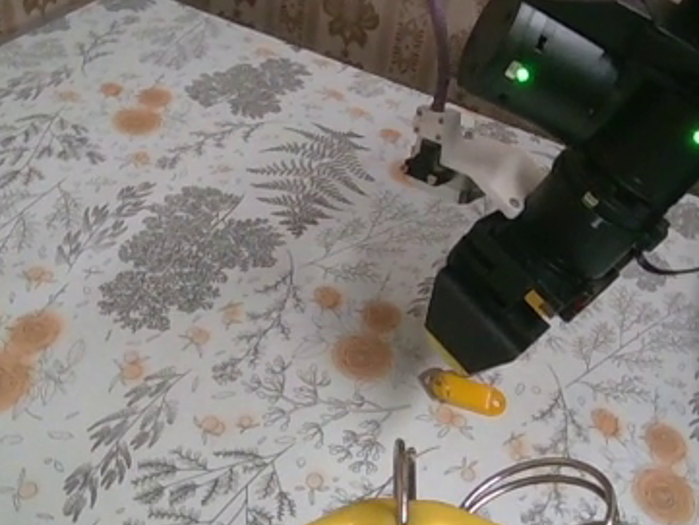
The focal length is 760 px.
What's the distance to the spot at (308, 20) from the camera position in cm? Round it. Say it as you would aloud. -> eighty-five centimetres
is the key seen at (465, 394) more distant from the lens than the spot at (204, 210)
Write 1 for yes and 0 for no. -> 0
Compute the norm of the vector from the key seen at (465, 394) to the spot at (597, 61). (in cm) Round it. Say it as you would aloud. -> twenty-four centimetres
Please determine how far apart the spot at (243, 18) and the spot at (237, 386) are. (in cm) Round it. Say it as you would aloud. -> fifty-six centimetres
